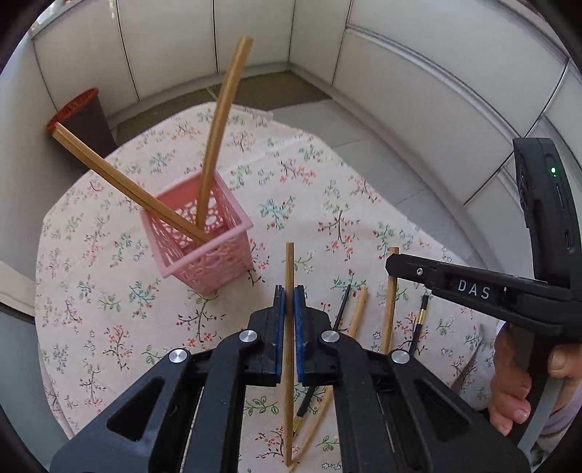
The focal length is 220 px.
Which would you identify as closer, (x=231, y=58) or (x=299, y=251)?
(x=299, y=251)

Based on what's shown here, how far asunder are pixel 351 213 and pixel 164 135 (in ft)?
1.15

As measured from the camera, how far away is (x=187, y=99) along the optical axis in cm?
84.8

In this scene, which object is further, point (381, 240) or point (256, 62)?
point (256, 62)

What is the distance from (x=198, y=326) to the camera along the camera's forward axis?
0.21 m

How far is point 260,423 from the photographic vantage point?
172mm

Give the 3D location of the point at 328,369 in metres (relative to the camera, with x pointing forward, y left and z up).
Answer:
(0.063, -0.012, -0.043)

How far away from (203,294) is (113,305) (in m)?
0.13

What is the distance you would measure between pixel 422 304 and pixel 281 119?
0.82m

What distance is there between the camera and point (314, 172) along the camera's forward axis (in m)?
0.33

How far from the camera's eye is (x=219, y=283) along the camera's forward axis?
8.97 inches

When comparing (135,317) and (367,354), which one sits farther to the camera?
(135,317)

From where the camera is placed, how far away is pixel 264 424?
0.565ft

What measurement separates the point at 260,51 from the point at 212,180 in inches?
44.32

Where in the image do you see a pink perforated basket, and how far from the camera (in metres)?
[213, 263], 0.179 metres

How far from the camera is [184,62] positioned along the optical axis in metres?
0.70

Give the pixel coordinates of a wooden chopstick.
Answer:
(290, 269)

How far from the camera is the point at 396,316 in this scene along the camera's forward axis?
0.781 ft

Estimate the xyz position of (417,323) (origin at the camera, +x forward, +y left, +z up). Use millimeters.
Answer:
(233, -157, -107)
